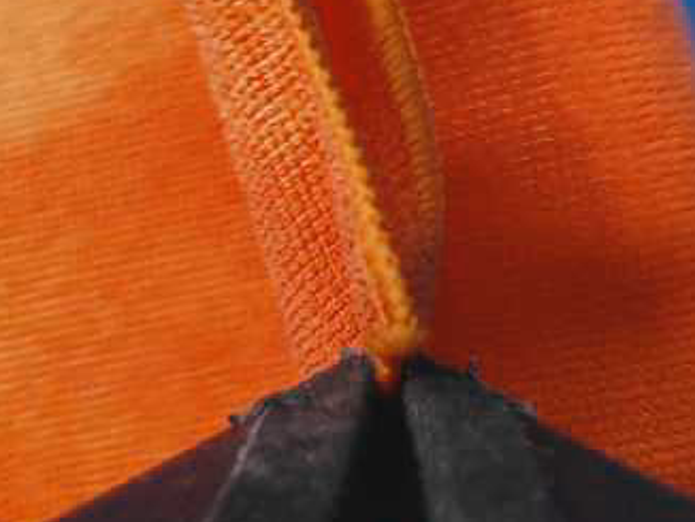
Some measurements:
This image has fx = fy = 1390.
How far off is the spot at (54,393) from whoever took this picture? A rough figure will do.
approximately 0.20 m

Say the depth of the spot at (126,335). A rough figure will do.
approximately 0.21 m

Depth of the spot at (124,346) from the viewer? A rough figure will do.
approximately 0.21 m

Along the viewing direction, how far away is the spot at (77,222)? A rough figure will do.
approximately 0.21 m

Judge whether the spot at (604,7) lies more than 0.4 m away from the camera. Write 1 for yes and 0 for no.
0

Check whether the distance from the camera to the spot at (642,241) exceeds 0.4 m. Write 1 for yes and 0 for no.
0

